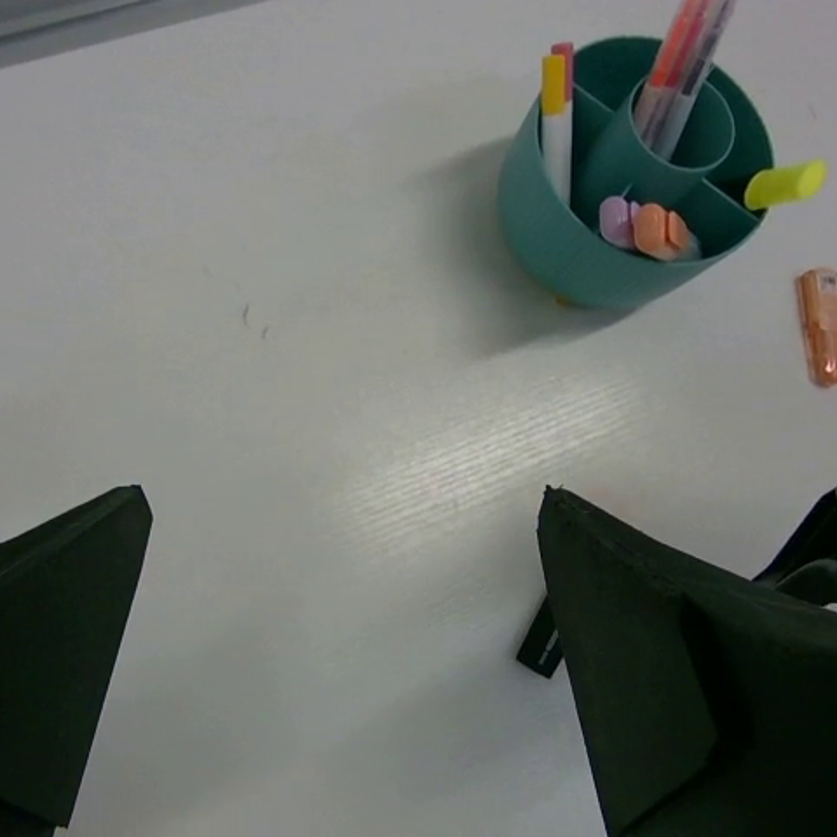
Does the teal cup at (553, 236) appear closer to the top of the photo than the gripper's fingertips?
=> Yes.
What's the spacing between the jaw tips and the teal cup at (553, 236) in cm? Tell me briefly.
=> It's 30.4 centimetres.
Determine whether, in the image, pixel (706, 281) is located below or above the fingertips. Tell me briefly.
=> Pixel (706, 281) appears above the fingertips in the image.
